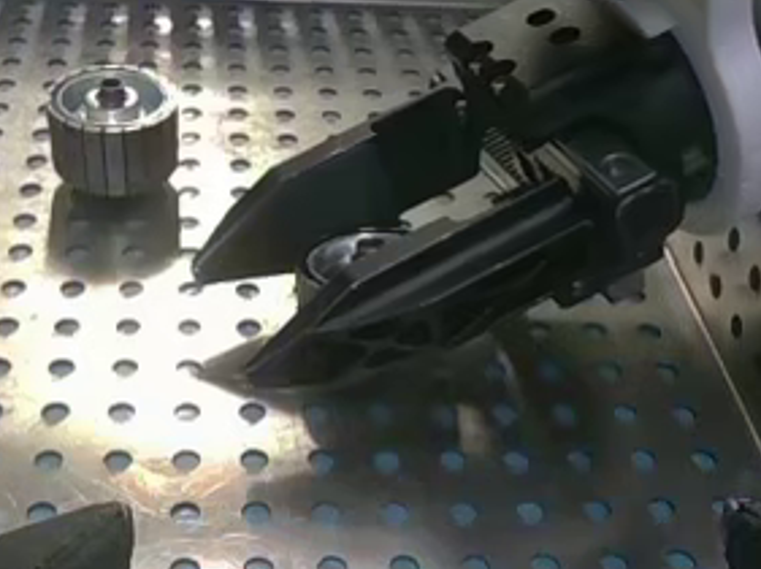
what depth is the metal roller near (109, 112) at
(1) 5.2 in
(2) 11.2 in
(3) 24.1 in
(2)
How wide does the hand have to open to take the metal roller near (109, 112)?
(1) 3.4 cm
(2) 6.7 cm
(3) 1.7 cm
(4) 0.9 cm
(1)
